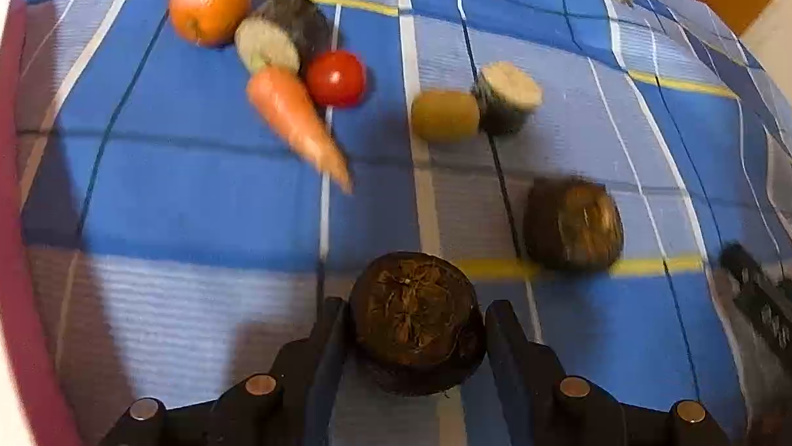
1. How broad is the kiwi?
about 1.2 inches
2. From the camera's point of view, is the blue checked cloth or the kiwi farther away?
the kiwi
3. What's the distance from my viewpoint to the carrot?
about 5.7 inches
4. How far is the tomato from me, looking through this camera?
about 6.0 inches
